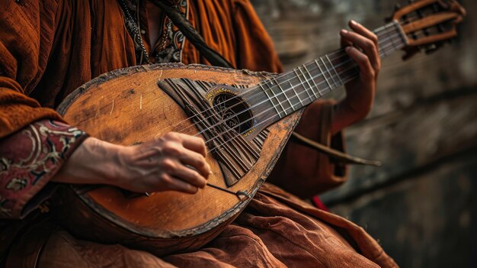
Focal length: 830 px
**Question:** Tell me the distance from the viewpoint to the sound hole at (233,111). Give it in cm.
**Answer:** 132.9 cm

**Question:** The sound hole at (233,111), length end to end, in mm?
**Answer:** 75 mm

